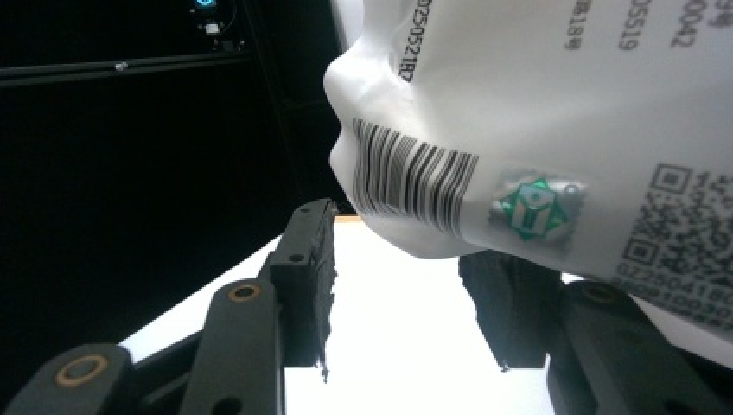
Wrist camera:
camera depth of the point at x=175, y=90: 1.081 m
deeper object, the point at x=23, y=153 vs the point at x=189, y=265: The point at x=189, y=265
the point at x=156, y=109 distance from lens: 1.041 m
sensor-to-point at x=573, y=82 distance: 0.062 m
